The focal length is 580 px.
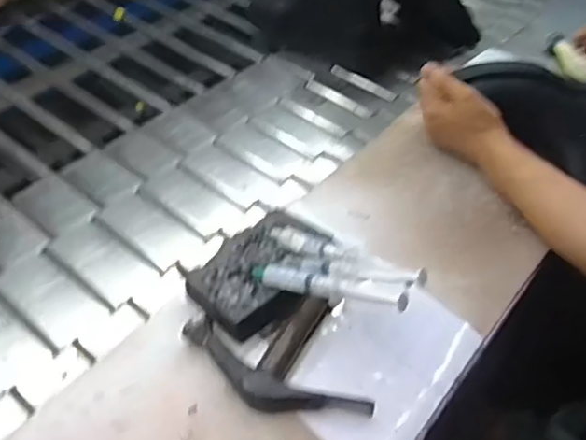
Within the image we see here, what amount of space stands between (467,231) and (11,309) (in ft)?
1.574

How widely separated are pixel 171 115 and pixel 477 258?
0.474 metres

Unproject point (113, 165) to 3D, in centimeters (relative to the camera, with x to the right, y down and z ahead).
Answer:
(-22.6, -6.9, 76.7)

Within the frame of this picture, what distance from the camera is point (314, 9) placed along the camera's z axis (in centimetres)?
92.4

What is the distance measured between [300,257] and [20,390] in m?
0.282

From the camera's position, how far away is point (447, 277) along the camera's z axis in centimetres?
59.1

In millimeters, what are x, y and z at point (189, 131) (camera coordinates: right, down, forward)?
(-139, -122, 814)

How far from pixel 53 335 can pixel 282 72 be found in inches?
21.58

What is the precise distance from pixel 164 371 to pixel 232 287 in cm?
8.9

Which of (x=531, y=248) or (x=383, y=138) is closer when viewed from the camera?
(x=531, y=248)

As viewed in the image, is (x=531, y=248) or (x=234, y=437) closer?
(x=234, y=437)

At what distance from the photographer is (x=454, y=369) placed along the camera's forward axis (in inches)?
19.70

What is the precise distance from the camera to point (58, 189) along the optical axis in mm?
737

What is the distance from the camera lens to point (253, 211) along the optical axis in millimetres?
714

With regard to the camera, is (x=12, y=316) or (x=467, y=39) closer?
(x=12, y=316)

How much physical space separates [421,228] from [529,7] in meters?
0.758

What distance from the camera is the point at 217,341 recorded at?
1.679ft

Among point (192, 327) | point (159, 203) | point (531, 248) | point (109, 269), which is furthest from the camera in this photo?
point (159, 203)

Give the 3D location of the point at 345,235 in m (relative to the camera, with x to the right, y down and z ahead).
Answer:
(0.057, 0.017, 0.608)

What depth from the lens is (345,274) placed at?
0.475m

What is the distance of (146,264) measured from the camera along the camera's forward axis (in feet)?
2.171

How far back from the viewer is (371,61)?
922mm

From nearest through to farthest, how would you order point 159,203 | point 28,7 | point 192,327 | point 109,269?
point 192,327
point 109,269
point 159,203
point 28,7
